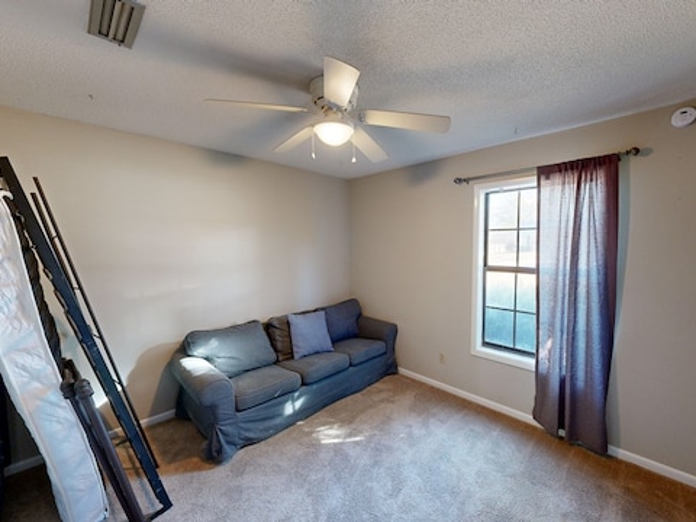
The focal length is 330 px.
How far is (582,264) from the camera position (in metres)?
2.25

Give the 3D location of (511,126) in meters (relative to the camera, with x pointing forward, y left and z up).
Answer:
(2.41, -1.26, 1.03)

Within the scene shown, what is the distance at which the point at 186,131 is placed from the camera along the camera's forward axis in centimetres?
266

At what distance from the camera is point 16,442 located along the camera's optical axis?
2.35 m

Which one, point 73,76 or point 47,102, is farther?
point 47,102

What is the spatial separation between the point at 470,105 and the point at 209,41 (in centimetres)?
152

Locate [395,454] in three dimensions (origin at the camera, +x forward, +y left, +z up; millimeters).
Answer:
(2360, -357, -1407)

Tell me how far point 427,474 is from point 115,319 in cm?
260

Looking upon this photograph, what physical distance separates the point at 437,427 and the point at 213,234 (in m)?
2.65

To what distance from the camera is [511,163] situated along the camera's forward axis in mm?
2737

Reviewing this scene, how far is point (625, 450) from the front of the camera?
2183 mm

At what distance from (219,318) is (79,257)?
118cm

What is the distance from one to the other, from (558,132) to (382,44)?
178 centimetres

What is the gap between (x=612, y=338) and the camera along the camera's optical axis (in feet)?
7.17

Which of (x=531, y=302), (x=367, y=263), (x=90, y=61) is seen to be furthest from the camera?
(x=367, y=263)

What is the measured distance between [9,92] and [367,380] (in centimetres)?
342

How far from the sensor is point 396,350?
380cm

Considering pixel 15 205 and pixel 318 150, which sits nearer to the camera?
pixel 15 205

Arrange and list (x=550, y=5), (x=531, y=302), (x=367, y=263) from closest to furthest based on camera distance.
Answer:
1. (x=550, y=5)
2. (x=531, y=302)
3. (x=367, y=263)

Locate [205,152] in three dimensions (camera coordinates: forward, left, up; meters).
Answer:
(3.10, 1.29, 0.99)

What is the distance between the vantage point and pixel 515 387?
2786mm

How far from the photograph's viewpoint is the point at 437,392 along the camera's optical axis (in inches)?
130

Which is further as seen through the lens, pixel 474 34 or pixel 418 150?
pixel 418 150
